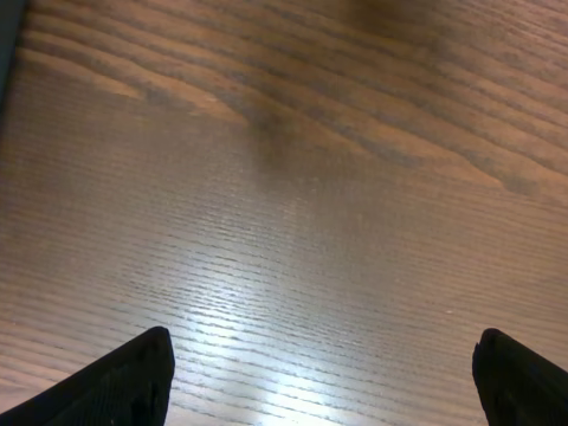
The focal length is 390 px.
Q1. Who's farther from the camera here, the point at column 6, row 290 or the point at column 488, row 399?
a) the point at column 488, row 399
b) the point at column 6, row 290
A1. b)

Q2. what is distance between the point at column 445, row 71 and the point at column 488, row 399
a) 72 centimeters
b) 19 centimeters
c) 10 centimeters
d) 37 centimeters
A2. b)

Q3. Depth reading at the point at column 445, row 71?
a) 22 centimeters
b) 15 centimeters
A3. a)

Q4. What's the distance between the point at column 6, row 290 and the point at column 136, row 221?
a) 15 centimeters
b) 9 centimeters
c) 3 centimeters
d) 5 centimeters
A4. b)

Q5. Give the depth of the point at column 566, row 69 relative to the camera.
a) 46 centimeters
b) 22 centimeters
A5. b)

